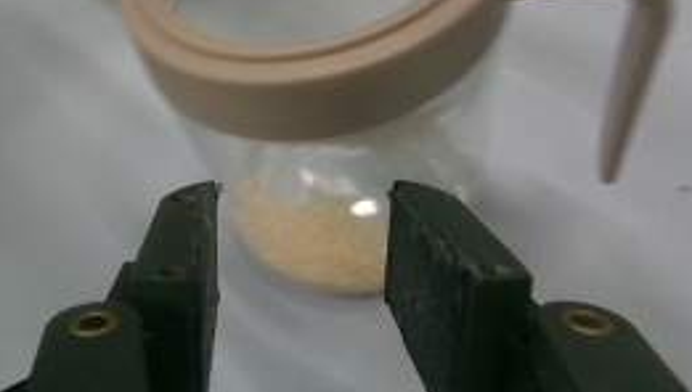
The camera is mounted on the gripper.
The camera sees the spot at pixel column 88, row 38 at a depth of 10.0 inches.
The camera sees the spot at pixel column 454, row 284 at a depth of 3.0 inches.
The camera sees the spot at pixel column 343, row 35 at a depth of 3.9 inches.
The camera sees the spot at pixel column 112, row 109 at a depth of 8.9 inches.
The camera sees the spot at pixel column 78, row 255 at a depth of 7.5 inches.
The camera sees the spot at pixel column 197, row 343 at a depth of 3.0 inches.
